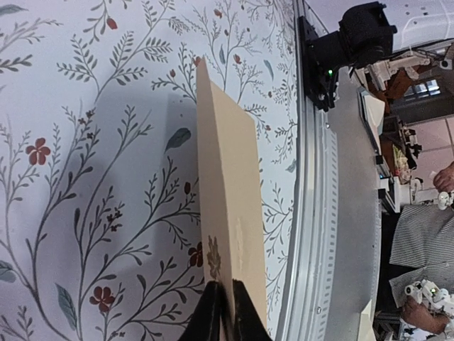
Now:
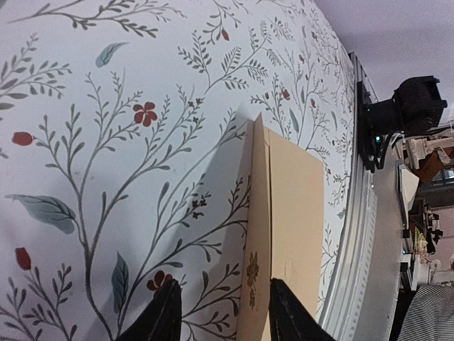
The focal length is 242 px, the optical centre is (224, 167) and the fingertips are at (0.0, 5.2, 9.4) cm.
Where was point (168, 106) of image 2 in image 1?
[58, 134]
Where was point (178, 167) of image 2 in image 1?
[83, 190]
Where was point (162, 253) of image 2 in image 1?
[93, 272]
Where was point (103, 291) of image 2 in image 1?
[57, 317]
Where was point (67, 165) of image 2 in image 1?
out of view
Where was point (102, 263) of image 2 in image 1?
[47, 296]
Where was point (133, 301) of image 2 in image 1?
[84, 316]
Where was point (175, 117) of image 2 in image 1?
[68, 142]
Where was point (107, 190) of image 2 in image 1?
[28, 236]
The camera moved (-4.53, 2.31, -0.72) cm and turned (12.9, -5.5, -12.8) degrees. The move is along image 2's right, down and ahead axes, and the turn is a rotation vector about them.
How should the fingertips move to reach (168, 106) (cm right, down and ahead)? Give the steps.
Match in image 1: (58, 134)
Lens distortion: too large to triangulate
Depth by eye ≈ 12.9 cm
Right of the camera ≈ -3.1 cm
Down from the camera ≈ -3.4 cm
From the fingertips = (right, down, depth) - fingertips = (-3.1, -3.4, 12.9) - (0.0, 5.2, 9.4) = (-3.1, -8.6, 3.5) cm
Between the fingers? no
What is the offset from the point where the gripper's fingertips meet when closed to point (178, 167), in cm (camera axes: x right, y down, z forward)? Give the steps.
Match in image 1: (83, 190)
Lens distortion: too large to triangulate
Depth by eye ≈ 12.7 cm
Right of the camera = (x - centre x) · depth / focal length = (178 - 224) · 12.7 / 242 = -2.4 cm
Down from the camera = (y - centre y) · depth / focal length = (167 - 167) · 12.7 / 242 = 0.0 cm
From the fingertips = (right, down, depth) - fingertips = (-2.4, 0.0, 12.7) - (0.0, 5.2, 9.4) = (-2.4, -5.2, 3.3) cm
Between the fingers? no
